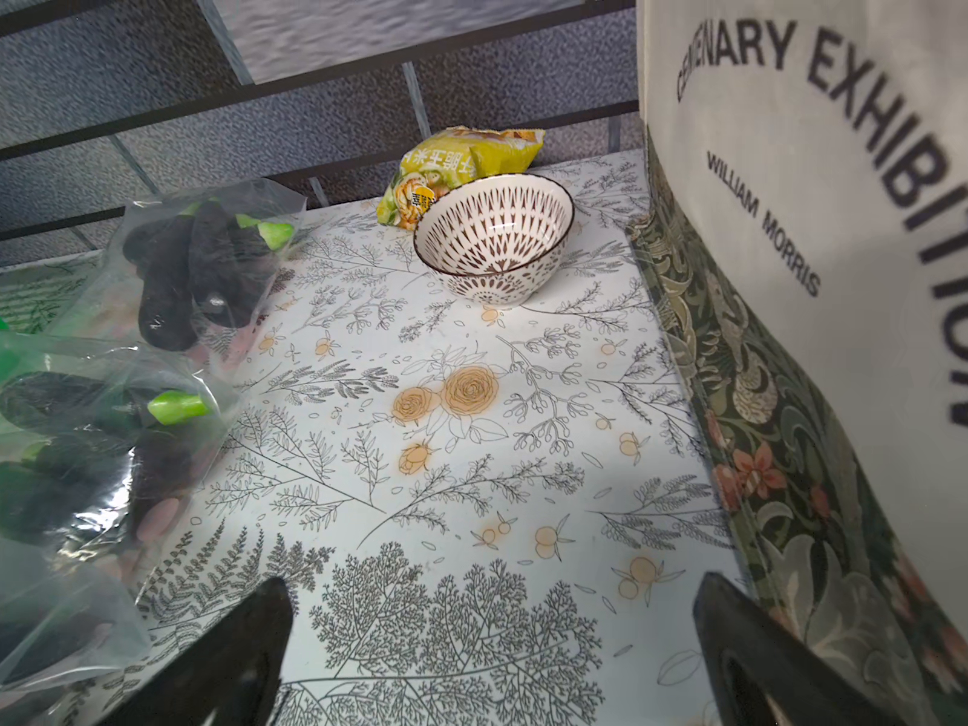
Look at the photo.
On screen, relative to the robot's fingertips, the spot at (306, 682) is lower.
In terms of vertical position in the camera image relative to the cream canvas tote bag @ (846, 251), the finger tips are further down.
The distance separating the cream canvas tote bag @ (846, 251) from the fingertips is 0.130 m.
